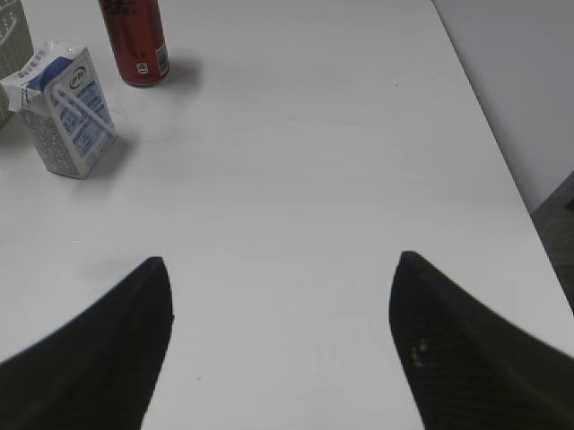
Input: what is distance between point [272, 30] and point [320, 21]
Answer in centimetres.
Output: They're about 7.2 cm apart.
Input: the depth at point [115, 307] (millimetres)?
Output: Close to 90 mm.
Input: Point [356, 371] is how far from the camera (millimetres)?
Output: About 329 mm from the camera.
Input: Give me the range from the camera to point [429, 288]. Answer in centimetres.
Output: It's 9.7 cm away.
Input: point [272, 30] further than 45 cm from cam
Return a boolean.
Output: true
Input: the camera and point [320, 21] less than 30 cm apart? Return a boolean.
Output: false
